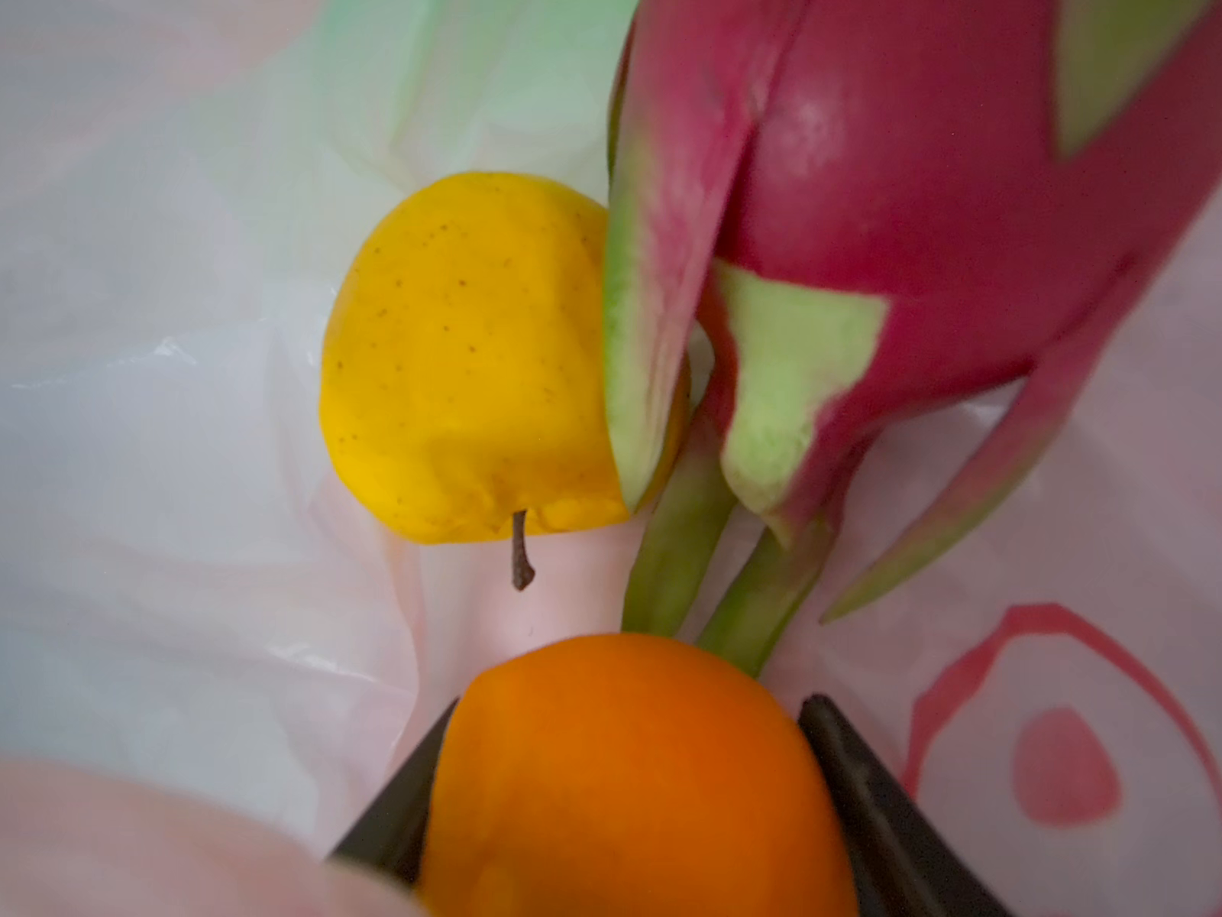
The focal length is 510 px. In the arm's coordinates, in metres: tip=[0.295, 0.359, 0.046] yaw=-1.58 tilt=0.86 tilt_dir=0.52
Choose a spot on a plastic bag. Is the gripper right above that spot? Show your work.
Plastic bag: at (1114, 689)
Going straight down, the gripper lands at: (628, 726)
Gap right in the image ≈ 0.076 m
Gap up in the image ≈ 0.007 m
Image right, in the arm's axes = (cos(yaw), sin(yaw)) = (cos(-1.58), sin(-1.58)) = (-0.009, -1.000)
Image up, in the arm's axes = (-sin(yaw), cos(yaw)) = (1.000, -0.009)
Move = gap right × image right + gap up × image up = 0.076 × (-0.009, -1.000) + 0.007 × (1.000, -0.009) = (0.006, -0.076) m
New position = tip + move = (0.295, 0.359) + (0.006, -0.076) = (0.301, 0.283) m
Length of the move = √(0.006² + (-0.076)²) = 0.076 m
Lined up (within 0.02 m)? 0.076 ≥ 0.02, so no
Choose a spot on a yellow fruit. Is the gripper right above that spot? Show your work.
Yellow fruit: at (463, 422)
Going straight down, the gripper lands at: (628, 726)
Gap right in the image ≈ -0.012 m
Gap up in the image ≈ 0.048 m
Image right, in the arm's axes = (cos(yaw), sin(yaw)) = (cos(-1.58), sin(-1.58)) = (-0.009, -1.000)
Image up, in the arm's axes = (-sin(yaw), cos(yaw)) = (1.000, -0.009)
Move = gap right × image right + gap up × image up = -0.012 × (-0.009, -1.000) + 0.048 × (1.000, -0.009) = (0.048, 0.012) m
New position = tip + move = (0.295, 0.359) + (0.048, 0.012) = (0.343, 0.371) m
Length of the move = √(0.048² + 0.012²) = 0.049 m
Lined up (within 0.02 m)? 0.049 ≥ 0.02, so no
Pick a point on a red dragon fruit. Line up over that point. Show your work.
Red dragon fruit: at (910, 186)
Going straight down, the gripper lands at: (628, 726)
Gap right in the image ≈ 0.054 m
Gap up in the image ≈ 0.062 m
Image right, in the arm's axes = (cos(yaw), sin(yaw)) = (cos(-1.58), sin(-1.58)) = (-0.009, -1.000)
Image up, in the arm's axes = (-sin(yaw), cos(yaw)) = (1.000, -0.009)
Move = gap right × image right + gap up × image up = 0.054 × (-0.009, -1.000) + 0.062 × (1.000, -0.009) = (0.062, -0.055) m
New position = tip + move = (0.295, 0.359) + (0.062, -0.055) = (0.357, 0.304) m
Length of the move = √(0.062² + (-0.055)²) = 0.083 m
Lined up to begin with (within 0.02 m)? 0.083 ≥ 0.02, so no
